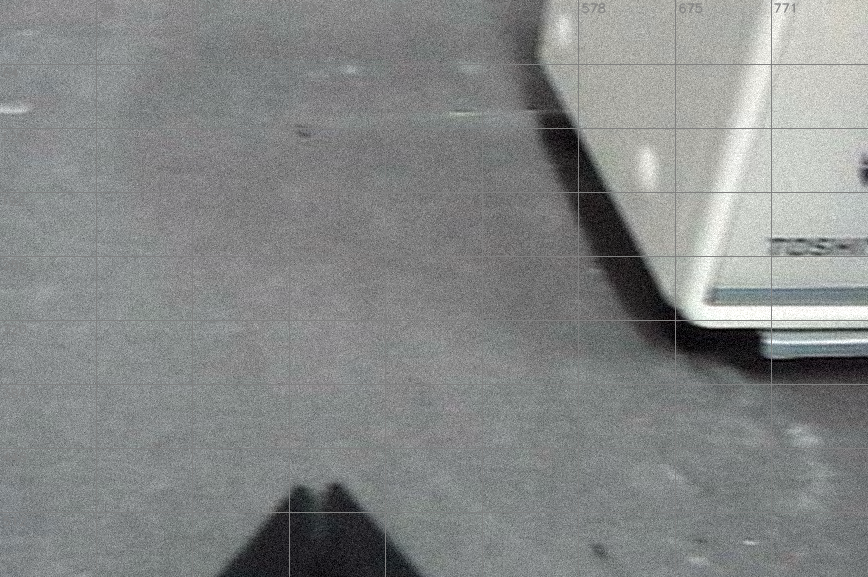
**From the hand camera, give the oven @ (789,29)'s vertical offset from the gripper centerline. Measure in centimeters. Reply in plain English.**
Offset is 4.0cm up.

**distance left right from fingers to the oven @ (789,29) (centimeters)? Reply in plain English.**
11.6cm right, roughly.

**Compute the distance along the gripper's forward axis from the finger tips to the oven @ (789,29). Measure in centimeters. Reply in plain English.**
The oven @ (789,29) is 15.0cm ahead.

